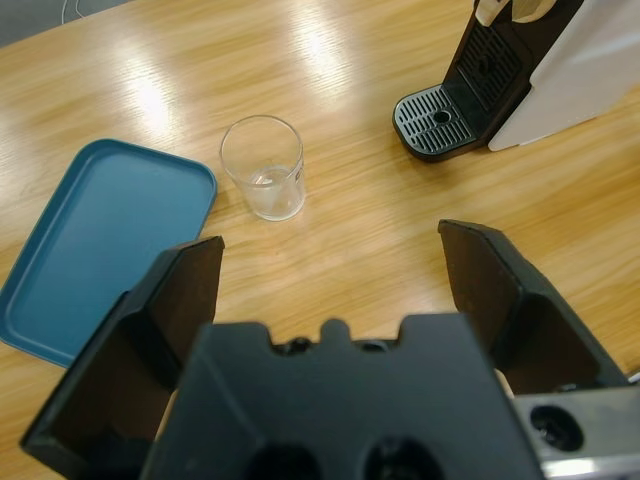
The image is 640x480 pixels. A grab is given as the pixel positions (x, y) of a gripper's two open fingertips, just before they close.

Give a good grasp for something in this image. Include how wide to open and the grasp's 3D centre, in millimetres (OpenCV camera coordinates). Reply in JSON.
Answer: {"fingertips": [[218, 172], [309, 147]], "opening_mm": 90, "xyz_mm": [-60, -95, 284]}

